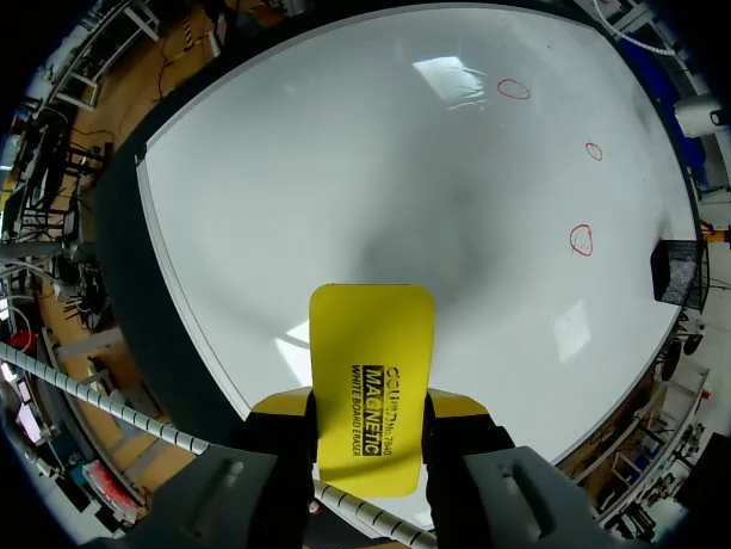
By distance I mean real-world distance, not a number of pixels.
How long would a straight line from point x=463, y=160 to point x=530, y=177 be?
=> approx. 6.4 centimetres
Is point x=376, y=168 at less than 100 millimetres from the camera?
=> no
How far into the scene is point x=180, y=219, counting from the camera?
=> approx. 17.7 centimetres
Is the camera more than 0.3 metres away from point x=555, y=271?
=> no
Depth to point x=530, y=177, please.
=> approx. 16.9 centimetres
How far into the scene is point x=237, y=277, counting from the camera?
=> approx. 17.9 centimetres
